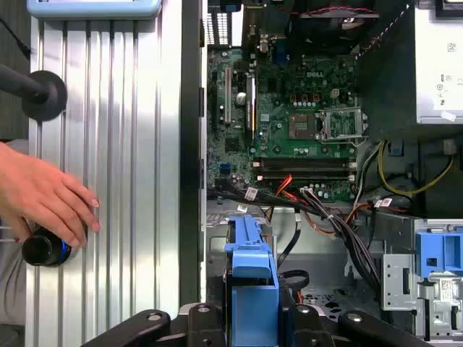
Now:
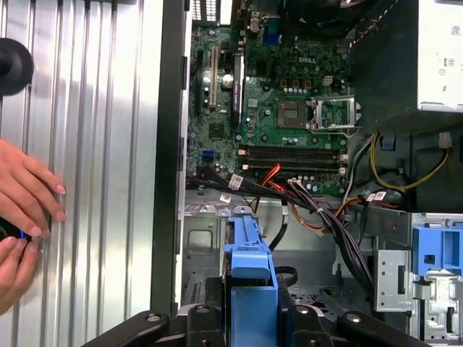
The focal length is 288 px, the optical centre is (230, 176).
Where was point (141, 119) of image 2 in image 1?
[163, 137]
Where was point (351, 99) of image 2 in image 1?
[358, 110]
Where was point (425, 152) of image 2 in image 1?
[433, 158]
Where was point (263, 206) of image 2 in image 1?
[278, 213]
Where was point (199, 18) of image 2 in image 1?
[212, 42]
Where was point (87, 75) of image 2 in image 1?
[114, 100]
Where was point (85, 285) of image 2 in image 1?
[119, 289]
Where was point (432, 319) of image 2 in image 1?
[437, 317]
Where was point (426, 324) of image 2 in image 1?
[431, 322]
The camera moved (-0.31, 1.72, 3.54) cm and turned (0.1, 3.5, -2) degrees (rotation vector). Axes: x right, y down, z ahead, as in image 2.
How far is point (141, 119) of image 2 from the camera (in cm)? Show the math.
Same point in image 1: (163, 137)
Lens distortion: small
With the camera's turn undone = (163, 137) rotated by (-0.1, -3.5, 2) degrees = (146, 134)
Parallax in y = 134 - 119 = 15 px
Pixels from centre = 134 - 176 = -42 px
Depth = (focal length * move down - pixels from centre * move ahead) / parallax = (288 * 1.72 - (-42) * 3.54) / 15 = (495.36 - (-148.68)) / 15 = 644.04 / 15 = 42.9 cm
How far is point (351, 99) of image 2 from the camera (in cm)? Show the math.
Same point in image 1: (358, 110)
Lens distortion: small
With the camera's turn undone = (358, 110) rotated by (-0.1, -3.5, 2) degrees = (340, 116)
Parallax in y = 116 - 99 = 17 px
Pixels from centre = 116 - 176 = -60 px
Depth = (focal length * move down - pixels from centre * move ahead) / parallax = (288 * 1.72 - (-60) * 3.54) / 17 = (495.36 - (-212.4)) / 17 = 707.76 / 17 = 41.6 cm
